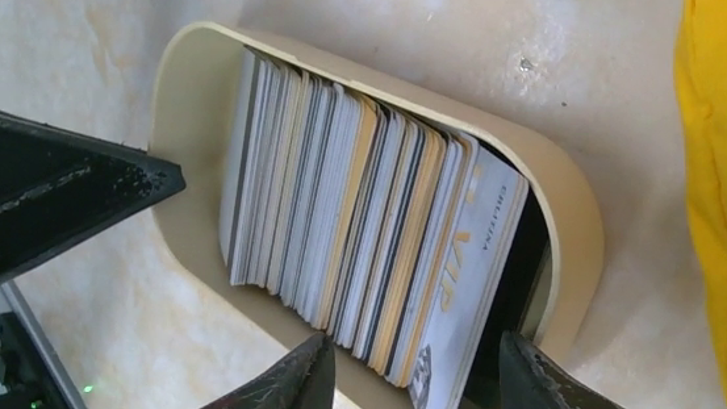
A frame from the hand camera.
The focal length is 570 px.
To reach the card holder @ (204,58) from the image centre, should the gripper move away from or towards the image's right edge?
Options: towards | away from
away from

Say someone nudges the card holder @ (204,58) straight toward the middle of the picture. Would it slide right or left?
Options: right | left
right

